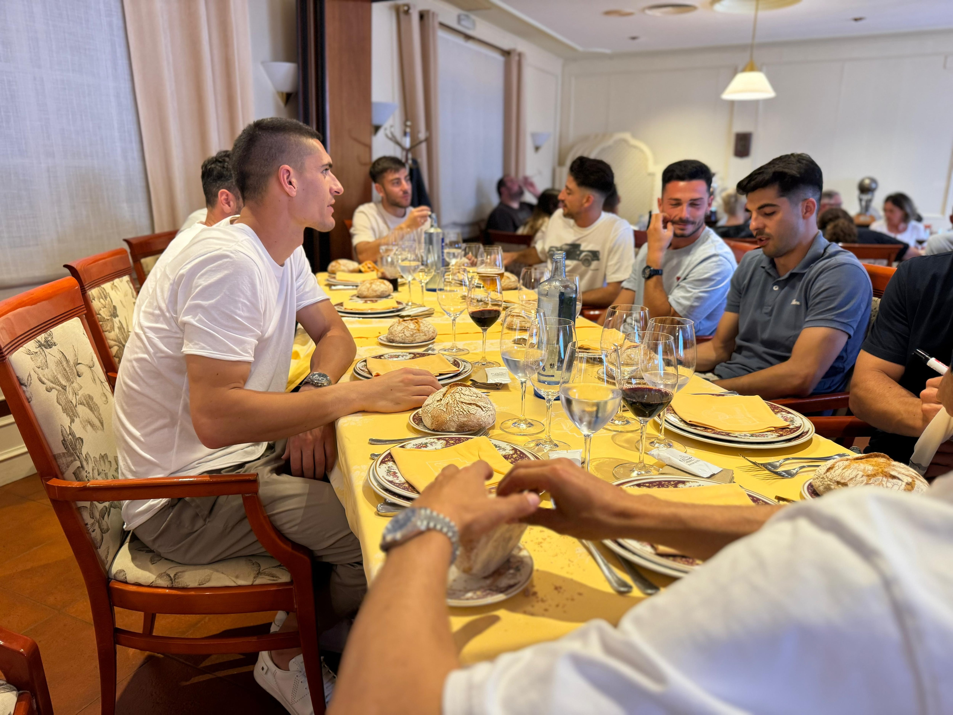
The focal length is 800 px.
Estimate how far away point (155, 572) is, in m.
1.57
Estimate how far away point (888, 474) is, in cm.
113.5
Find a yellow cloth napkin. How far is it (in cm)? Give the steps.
Position in the image: (699, 495)
Opposite edges: (623, 488), (750, 500)
Span in the image = sqrt((750 - 623)^2 + (500 - 488)^2) = 128 px
Actual span ≈ 17.9 cm
Distance = focal length * actual span / span in the image = 800 * 17.9 / 128 = 111.9 cm
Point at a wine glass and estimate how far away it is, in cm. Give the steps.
Position in the image: (644, 388)
Opposite edges: (635, 476), (652, 333)
Span in the image = sqrt((652 - 635)^2 + (476 - 333)^2) = 144 px
Actual span ≈ 23.5 cm
Distance = focal length * actual span / span in the image = 800 * 23.5 / 144 = 130.6 cm
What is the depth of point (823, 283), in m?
2.17
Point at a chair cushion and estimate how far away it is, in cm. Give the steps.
Position in the image: (74, 418)
Opposite edges: (50, 331), (114, 556)
Span in the image = sqrt((114 - 50)^2 + (556 - 331)^2) = 234 px
Actual span ≈ 46.6 cm
Distance = focal length * actual span / span in the image = 800 * 46.6 / 234 = 159.3 cm
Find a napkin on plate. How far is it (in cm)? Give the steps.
Position in the image: (441, 458)
Opposite edges: (397, 464), (502, 457)
Span in the image = sqrt((502 - 397)^2 + (464 - 457)^2) = 105 px
Actual span ≈ 16.6 cm
Distance = focal length * actual span / span in the image = 800 * 16.6 / 105 = 126.5 cm
